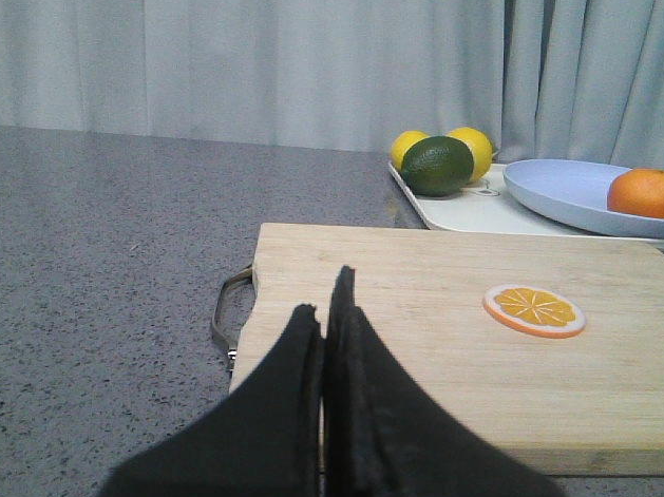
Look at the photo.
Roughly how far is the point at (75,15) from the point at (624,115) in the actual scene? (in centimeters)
78.9 centimeters.
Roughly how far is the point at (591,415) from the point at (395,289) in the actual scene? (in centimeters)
13.0 centimeters.
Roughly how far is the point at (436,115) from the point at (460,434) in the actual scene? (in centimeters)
74.5 centimeters.
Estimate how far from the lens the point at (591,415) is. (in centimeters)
23.5 centimeters.
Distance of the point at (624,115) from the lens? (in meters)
0.780 meters.
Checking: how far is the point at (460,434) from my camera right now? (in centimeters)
7.1 centimeters.
